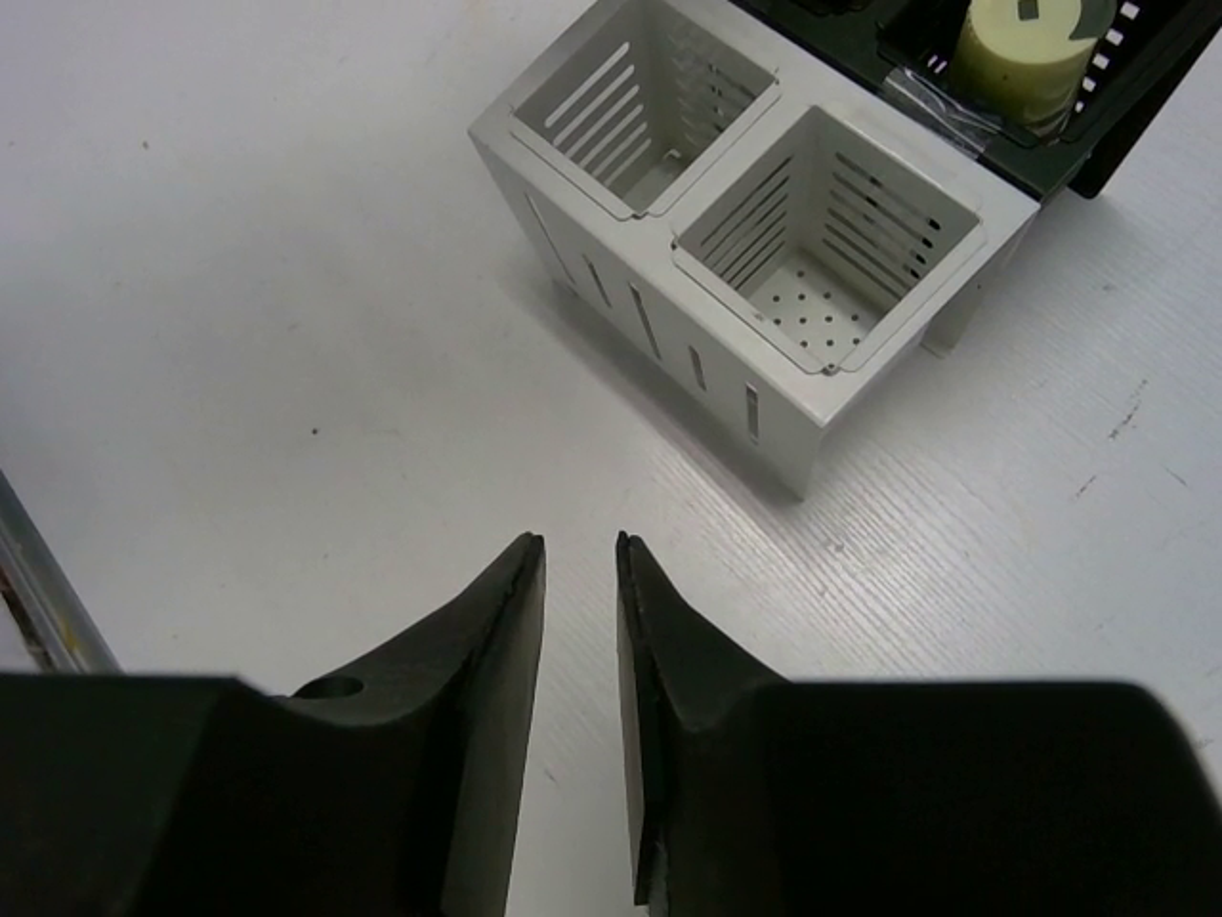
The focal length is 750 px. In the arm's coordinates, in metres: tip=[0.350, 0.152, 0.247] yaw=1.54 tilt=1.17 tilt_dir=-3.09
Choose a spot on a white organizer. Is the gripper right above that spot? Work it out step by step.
White organizer: at (766, 228)
Spot straight below the gripper: (688, 631)
Offset right in the image ≈ 0.045 m
Offset up in the image ≈ 0.165 m
Image right, in the arm's axes = (cos(yaw), sin(yaw)) = (cos(1.54), sin(1.54)) = (0.031, 1.000)
Image up, in the arm's axes = (-sin(yaw), cos(yaw)) = (-1.000, 0.031)
Move = offset right × image right + offset up × image up = 0.045 × (0.031, 1.000) + 0.165 × (-1.000, 0.031) = (-0.164, 0.050) m
Target = tip + move = (0.350, 0.152) + (-0.164, 0.050) = (0.186, 0.202) m
Distance to move = √((-0.164)² + 0.050²) = 0.171 m
Lined up (within 0.02 m)? 0.171 ≥ 0.02, so no
